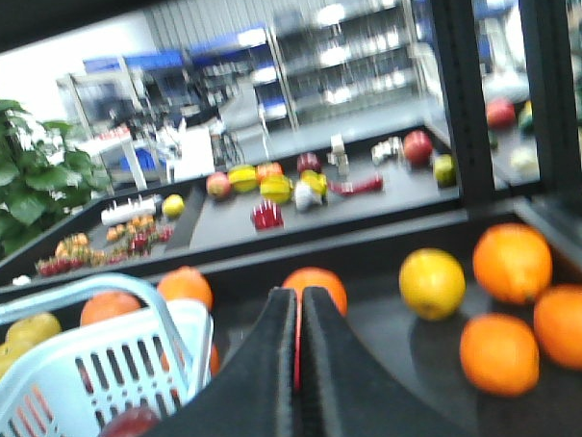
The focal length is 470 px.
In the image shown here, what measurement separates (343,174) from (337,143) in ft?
0.316

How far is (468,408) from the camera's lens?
0.479 metres

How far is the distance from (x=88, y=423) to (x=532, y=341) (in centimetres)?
45.6

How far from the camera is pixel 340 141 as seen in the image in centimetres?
143.7

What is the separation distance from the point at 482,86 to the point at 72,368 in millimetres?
670

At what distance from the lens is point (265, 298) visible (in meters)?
0.820

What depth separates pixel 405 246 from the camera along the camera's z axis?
30.25 inches

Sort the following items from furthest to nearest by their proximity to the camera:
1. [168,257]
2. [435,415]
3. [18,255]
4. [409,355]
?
1. [18,255]
2. [168,257]
3. [409,355]
4. [435,415]

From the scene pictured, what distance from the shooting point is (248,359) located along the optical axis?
0.277 feet

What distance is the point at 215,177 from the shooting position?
1.515 m

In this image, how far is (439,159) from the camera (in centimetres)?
127.5

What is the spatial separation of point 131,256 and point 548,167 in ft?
2.916

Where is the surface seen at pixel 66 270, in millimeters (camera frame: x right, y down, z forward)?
(-579, 135, 1253)

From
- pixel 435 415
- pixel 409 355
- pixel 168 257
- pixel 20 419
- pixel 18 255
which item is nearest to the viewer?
pixel 435 415

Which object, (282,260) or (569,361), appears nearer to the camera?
(569,361)

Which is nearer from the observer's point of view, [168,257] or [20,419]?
[20,419]

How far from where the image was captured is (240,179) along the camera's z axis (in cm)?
153.6

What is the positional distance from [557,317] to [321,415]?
489 mm

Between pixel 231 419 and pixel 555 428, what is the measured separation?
46.7 cm

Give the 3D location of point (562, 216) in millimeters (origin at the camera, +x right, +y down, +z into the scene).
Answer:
(378, -3, 668)

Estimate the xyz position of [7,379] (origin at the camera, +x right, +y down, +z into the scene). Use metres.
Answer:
(-0.265, 0.150, 0.456)

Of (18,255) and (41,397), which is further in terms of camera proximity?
(18,255)

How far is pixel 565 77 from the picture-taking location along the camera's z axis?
0.683 metres
